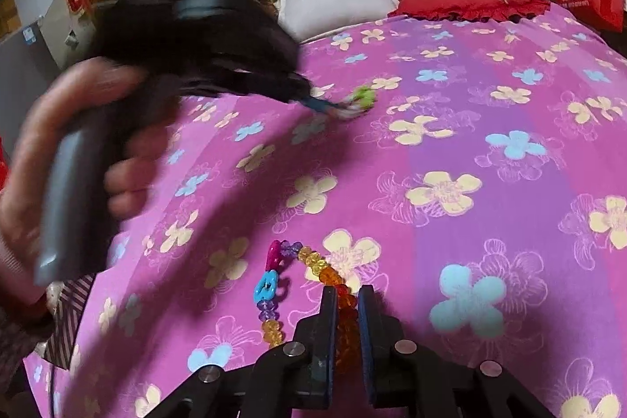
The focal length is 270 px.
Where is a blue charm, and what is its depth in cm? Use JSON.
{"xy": [266, 287], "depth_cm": 14.5}
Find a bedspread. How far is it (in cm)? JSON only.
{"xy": [512, 191], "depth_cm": 13.9}
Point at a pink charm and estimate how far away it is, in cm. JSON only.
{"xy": [273, 255], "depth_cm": 15.6}
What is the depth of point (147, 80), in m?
0.090
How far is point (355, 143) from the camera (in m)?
0.213
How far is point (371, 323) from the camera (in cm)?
8.9
